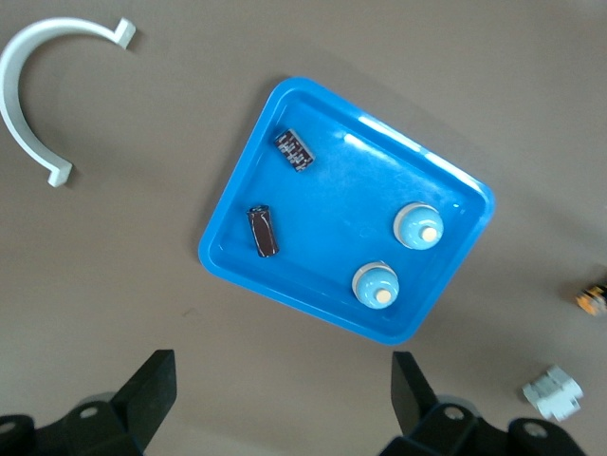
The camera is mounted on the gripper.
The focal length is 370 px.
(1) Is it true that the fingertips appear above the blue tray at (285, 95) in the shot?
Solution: No
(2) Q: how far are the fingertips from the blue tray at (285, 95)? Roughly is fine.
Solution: Roughly 0.33 m
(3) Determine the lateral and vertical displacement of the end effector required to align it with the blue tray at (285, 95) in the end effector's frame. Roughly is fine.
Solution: Left by 0.01 m / up by 0.19 m
